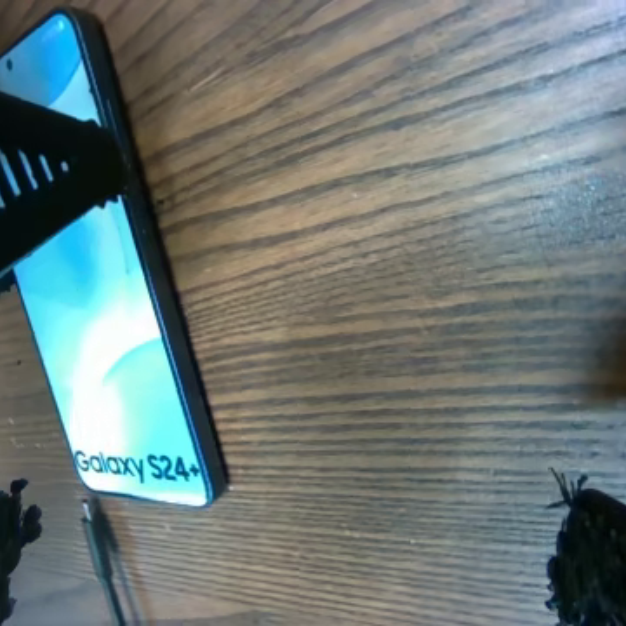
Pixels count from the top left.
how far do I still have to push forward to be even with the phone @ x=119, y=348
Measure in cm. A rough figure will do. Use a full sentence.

In the pointing direction, the distance still to close between the jaws and the phone @ x=119, y=348 is 9 centimetres.

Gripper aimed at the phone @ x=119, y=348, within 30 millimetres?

No

